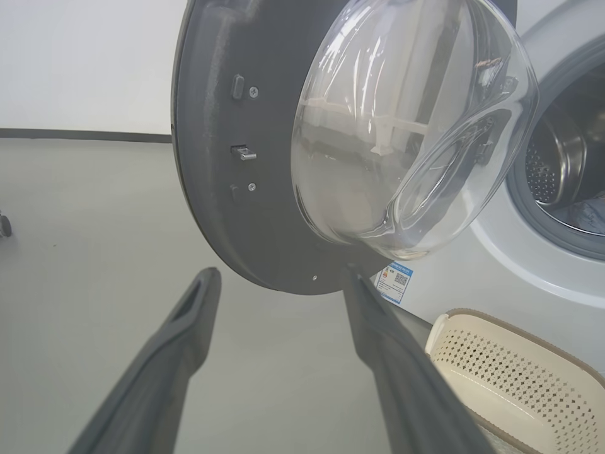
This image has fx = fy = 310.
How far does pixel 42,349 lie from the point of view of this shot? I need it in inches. 21.5 in.
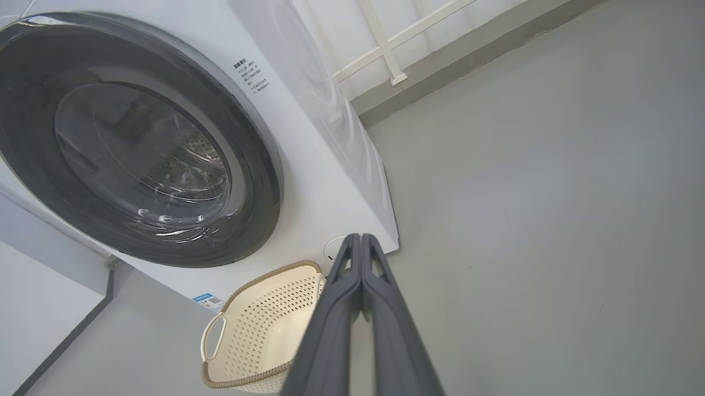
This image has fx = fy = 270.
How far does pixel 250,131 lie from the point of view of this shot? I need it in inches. 15.1 in.
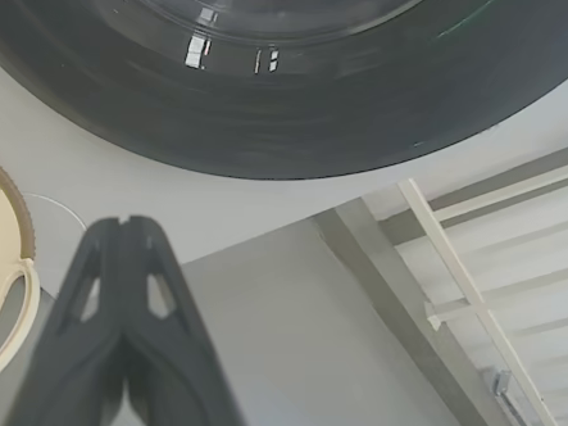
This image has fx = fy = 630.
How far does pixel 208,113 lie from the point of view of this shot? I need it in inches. 17.1 in.
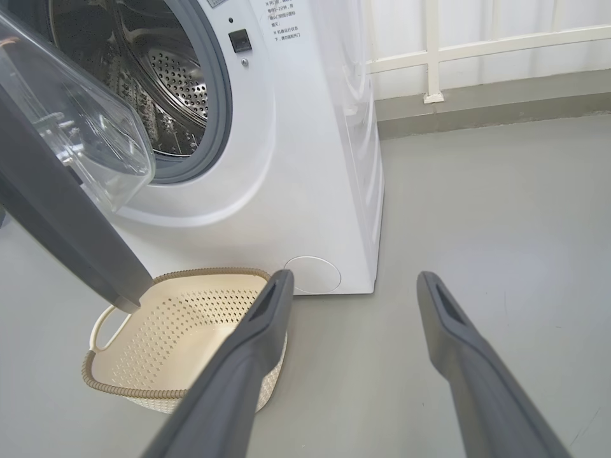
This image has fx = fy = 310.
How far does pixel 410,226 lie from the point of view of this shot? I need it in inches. 27.9 in.
